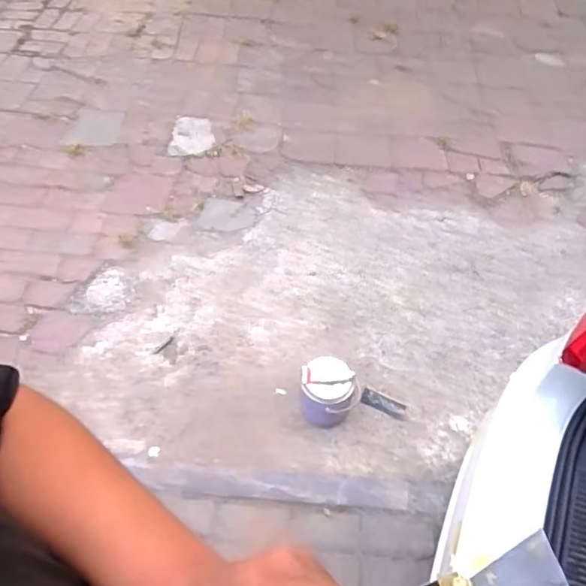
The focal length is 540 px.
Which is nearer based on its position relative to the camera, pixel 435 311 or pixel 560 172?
pixel 435 311

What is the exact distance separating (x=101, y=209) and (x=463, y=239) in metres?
1.442

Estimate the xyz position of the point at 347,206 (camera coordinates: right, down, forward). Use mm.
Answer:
(226, -361, 2228)

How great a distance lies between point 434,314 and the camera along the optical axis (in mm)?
1867

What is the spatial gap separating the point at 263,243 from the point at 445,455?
1.020m

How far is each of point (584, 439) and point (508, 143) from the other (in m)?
1.897

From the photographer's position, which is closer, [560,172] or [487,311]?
[487,311]

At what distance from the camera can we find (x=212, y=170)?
2372 mm

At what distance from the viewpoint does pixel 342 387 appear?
1532 millimetres

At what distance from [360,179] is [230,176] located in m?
0.571

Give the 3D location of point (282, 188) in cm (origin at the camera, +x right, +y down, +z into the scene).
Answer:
(-4.3, -44.8, 229.1)

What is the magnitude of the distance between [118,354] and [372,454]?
87.2 cm

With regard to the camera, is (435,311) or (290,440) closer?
(290,440)

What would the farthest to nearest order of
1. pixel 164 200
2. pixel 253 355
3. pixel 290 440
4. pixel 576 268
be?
1. pixel 164 200
2. pixel 576 268
3. pixel 253 355
4. pixel 290 440

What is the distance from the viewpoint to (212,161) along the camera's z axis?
239.9 cm

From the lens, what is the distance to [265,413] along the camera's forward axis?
5.379 feet

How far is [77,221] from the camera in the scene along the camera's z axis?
209.9 centimetres

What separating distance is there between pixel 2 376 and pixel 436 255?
5.984ft

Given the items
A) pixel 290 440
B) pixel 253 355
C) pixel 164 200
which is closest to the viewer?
pixel 290 440

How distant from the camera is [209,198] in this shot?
2223 millimetres

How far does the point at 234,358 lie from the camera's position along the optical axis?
1767 mm

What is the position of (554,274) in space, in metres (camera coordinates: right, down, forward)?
(0.975, -0.069, 2.001)

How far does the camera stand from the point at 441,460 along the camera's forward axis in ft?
5.004
